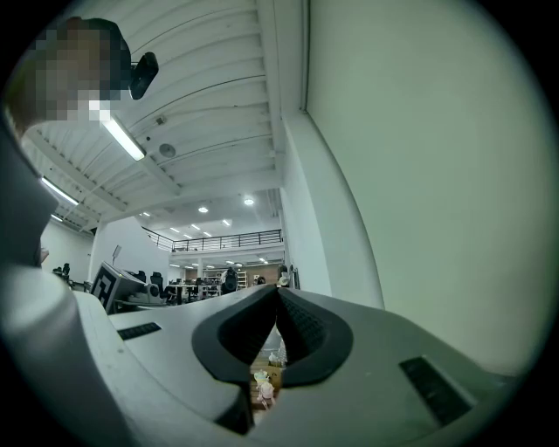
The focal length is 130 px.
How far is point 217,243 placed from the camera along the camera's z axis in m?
3.946

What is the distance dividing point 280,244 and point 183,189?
2.777 m

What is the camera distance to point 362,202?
19.73 inches

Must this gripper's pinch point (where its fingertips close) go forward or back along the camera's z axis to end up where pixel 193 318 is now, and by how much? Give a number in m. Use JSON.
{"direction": "back", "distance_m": 0.053}

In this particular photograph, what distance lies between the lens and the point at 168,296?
126.41 inches

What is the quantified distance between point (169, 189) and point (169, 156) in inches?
39.69

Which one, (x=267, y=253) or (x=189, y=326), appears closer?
(x=189, y=326)

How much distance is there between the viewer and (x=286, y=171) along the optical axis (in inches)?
59.24

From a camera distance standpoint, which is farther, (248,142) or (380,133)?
(248,142)

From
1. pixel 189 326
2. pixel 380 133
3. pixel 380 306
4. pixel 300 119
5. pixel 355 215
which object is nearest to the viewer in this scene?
pixel 189 326

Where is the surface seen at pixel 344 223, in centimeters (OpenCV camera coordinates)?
(30.7, 0.2, 54.8)

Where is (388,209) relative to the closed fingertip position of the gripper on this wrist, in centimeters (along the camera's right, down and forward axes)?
(37.7, -9.4, 24.8)

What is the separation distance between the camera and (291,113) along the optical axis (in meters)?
0.969

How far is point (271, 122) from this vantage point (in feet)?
3.896

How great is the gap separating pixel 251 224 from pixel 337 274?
350.4 cm

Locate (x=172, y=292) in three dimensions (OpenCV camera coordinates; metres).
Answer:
(-3.437, 2.351, 3.418)

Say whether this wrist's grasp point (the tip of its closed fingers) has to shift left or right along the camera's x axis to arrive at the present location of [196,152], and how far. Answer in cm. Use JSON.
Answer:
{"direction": "left", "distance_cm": 105.8}

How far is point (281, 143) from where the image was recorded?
1.390 metres

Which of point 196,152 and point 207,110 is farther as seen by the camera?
point 196,152

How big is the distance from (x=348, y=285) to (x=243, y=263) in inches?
146.78

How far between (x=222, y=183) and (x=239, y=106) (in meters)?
1.193

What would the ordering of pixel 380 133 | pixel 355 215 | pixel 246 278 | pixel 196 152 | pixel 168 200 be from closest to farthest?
pixel 380 133
pixel 355 215
pixel 196 152
pixel 168 200
pixel 246 278

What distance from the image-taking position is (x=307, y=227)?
759 mm

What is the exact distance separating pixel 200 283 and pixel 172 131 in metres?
4.052

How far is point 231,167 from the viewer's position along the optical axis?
1.853 m

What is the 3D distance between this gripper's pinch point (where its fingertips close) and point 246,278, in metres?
3.992

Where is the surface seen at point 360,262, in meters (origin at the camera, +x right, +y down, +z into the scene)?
(0.348, 0.164, 0.475)
